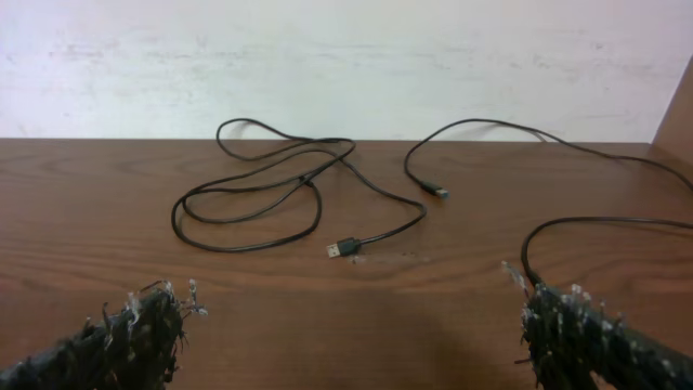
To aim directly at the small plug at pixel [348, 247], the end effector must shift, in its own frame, down.
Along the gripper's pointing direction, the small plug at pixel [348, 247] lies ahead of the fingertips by 23cm.
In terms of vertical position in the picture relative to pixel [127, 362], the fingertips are further up.
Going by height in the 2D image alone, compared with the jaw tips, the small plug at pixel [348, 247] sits higher.
